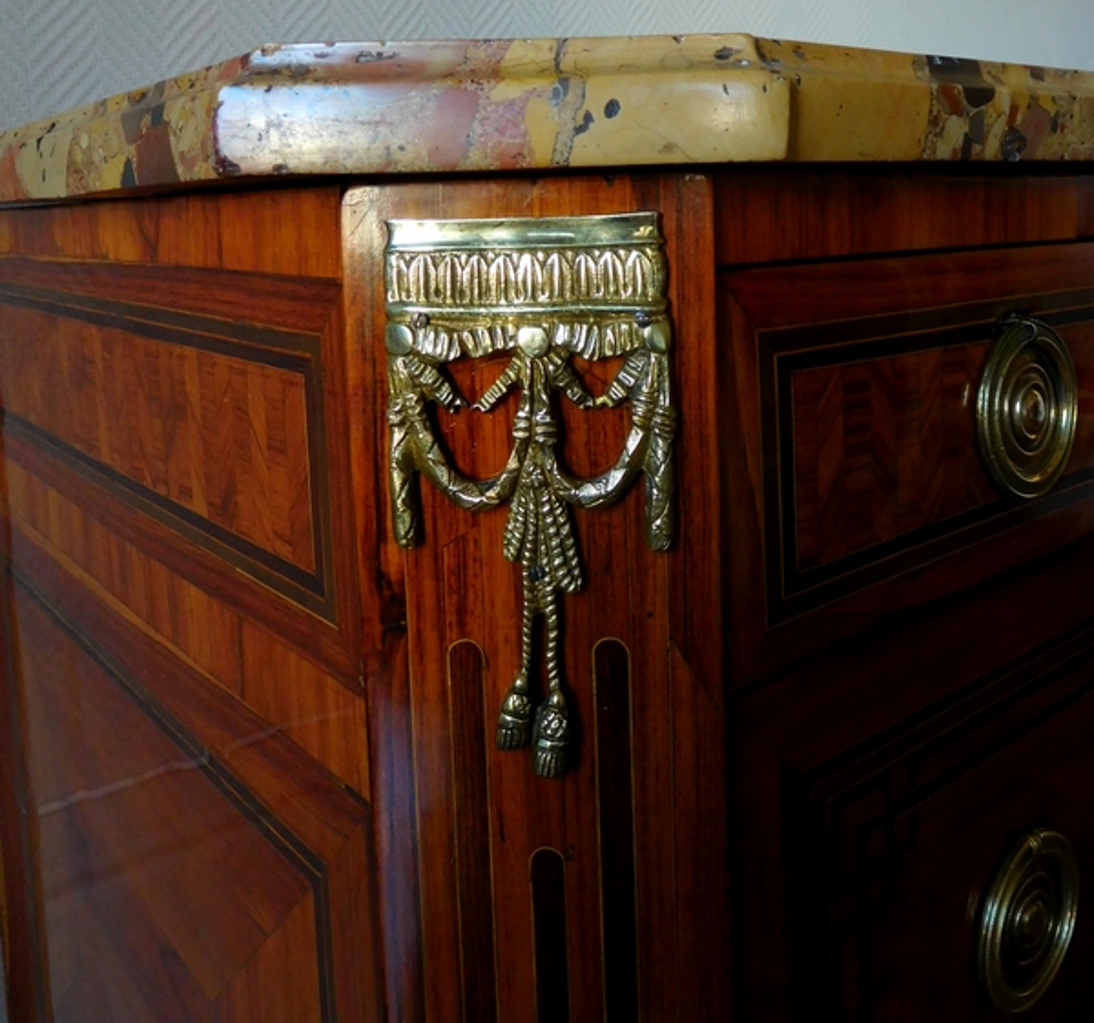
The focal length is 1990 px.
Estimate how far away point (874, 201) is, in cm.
59.7
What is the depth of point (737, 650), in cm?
57.4
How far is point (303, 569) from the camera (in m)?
0.59
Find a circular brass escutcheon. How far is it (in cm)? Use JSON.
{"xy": [1027, 407], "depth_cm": 67.5}
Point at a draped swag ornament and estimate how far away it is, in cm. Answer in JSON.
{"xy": [544, 334], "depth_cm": 53.9}
